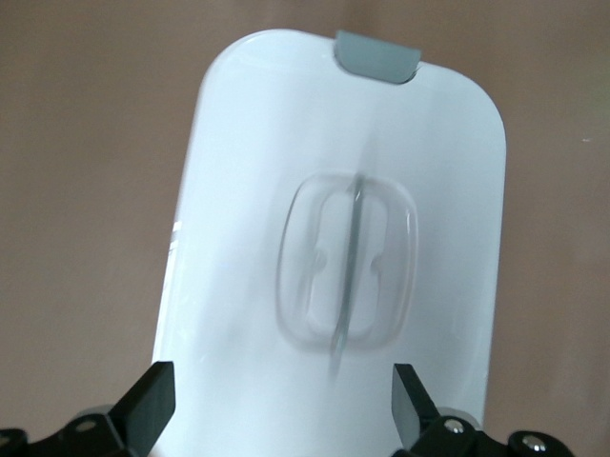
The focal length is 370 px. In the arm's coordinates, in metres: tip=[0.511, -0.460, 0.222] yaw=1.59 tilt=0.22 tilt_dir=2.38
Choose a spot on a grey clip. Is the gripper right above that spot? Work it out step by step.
Grey clip: at (363, 56)
Spot straight below the gripper: (271, 326)
Offset right in the picture ≈ 0.075 m
Offset up in the picture ≈ 0.210 m
Picture right, in the arm's axes = (cos(yaw), sin(yaw)) = (cos(1.59), sin(1.59)) = (-0.019, 1.000)
Picture up, in the arm's axes = (-sin(yaw), cos(yaw)) = (-1.000, -0.019)
Move = offset right × picture right + offset up × picture up = 0.075 × (-0.019, 1.000) + 0.210 × (-1.000, -0.019) = (-0.211, 0.071) m
New position = tip + move = (0.511, -0.460) + (-0.211, 0.071) = (0.300, -0.389) m
Length of the move = √((-0.211)² + 0.071²) = 0.223 m
Lined up (within 0.02 m)? 0.223 ≥ 0.02, so no
